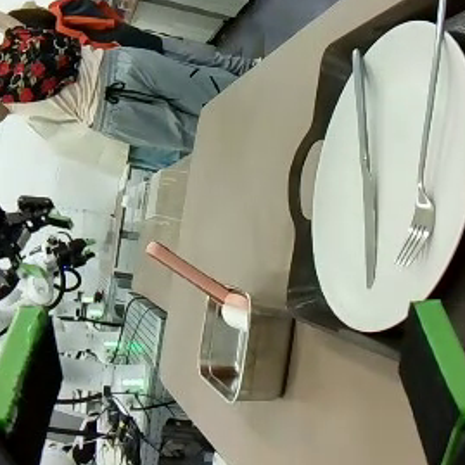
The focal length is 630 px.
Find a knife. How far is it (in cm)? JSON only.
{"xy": [358, 66], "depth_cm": 57.6}
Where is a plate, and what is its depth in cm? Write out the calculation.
Location: (398, 61)
Endpoints: (370, 330), (422, 22)
Apparent size = sqrt((422 - 370)**2 + (330 - 22)**2) = 312 px
Physical size ~ 25.2 cm
Depth = focal length * physical size / apparent size = 630 * 25.2 / 312 = 50.9 cm
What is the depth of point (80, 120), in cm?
205.8
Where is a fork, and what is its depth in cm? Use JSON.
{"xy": [420, 230], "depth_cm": 45.1}
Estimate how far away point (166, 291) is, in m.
2.200
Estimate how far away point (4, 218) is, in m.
0.883
